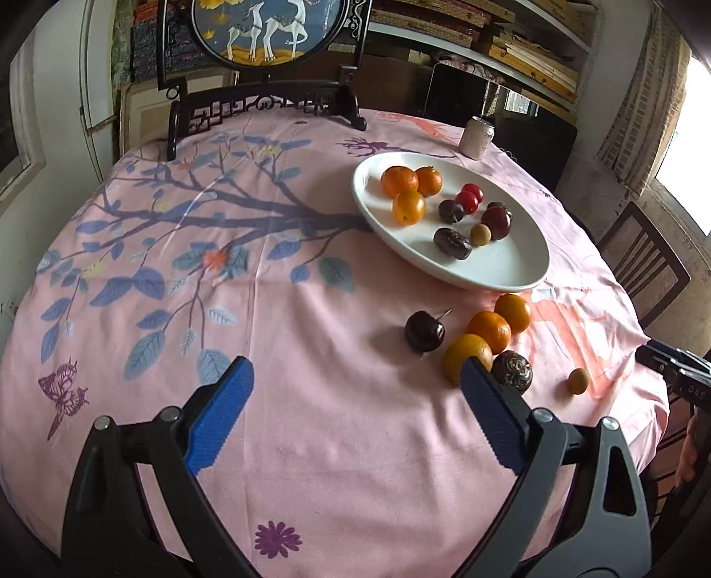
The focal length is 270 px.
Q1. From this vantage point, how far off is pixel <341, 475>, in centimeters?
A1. 13.3 cm

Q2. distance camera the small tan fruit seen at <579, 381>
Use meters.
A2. 0.180 m

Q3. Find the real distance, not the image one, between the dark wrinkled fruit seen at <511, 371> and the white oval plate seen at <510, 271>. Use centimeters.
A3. 13.9 cm

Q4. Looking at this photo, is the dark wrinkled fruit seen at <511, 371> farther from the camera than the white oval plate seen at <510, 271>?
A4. No

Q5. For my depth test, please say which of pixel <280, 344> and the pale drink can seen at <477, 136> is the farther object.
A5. The pale drink can seen at <477, 136>

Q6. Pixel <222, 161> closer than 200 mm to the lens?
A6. No

